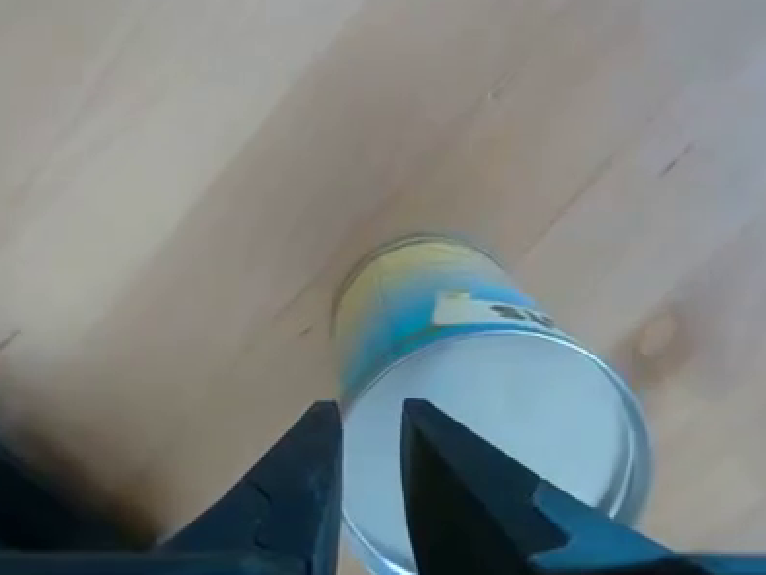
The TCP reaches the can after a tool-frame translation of 1.9 cm to the right, 0.8 cm up and 2.1 cm forward.
